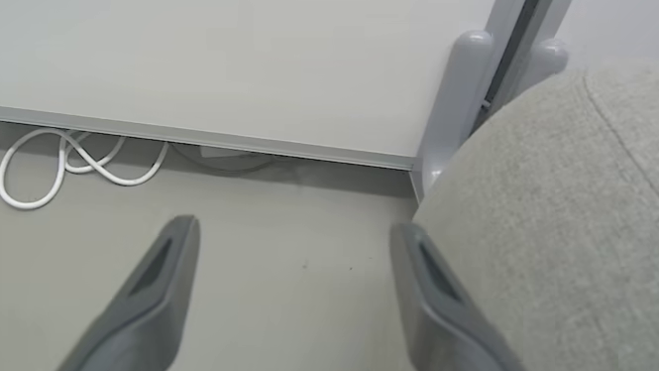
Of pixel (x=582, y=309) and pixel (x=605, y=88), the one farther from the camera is pixel (x=605, y=88).
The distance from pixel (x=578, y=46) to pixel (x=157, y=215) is 503 mm.
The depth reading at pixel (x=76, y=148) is 625 mm.
